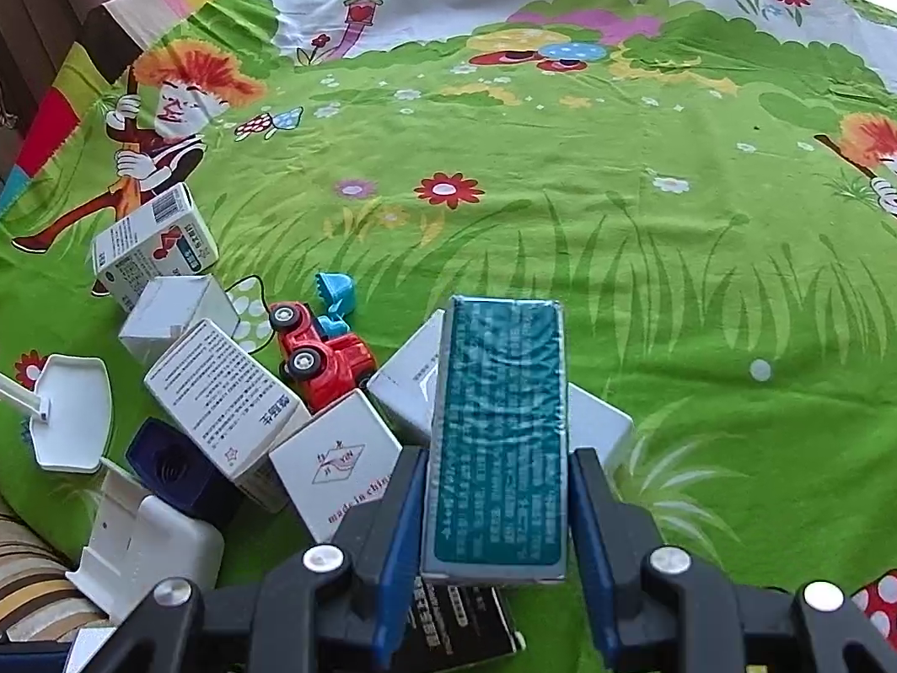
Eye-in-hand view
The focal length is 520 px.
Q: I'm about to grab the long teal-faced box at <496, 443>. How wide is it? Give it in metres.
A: 0.031 m
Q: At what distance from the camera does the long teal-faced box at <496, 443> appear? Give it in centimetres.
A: Estimated at 11.2 cm.
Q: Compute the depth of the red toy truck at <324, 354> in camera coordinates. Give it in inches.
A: Roughly 7.5 in from the viewpoint.
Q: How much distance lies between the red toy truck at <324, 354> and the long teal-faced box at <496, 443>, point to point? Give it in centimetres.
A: Straight line: 10.3 cm.
